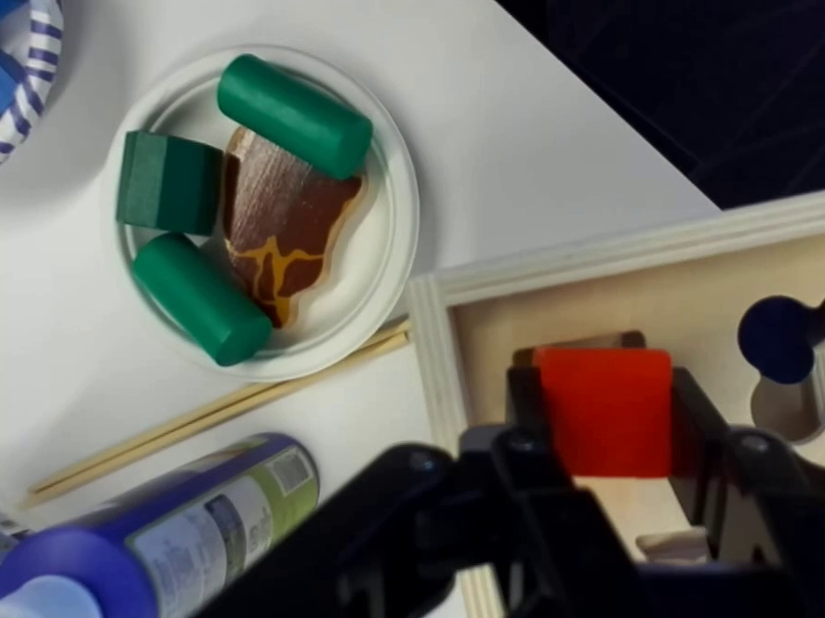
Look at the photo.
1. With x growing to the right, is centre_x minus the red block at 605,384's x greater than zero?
no
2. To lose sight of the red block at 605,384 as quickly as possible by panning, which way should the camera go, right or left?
left
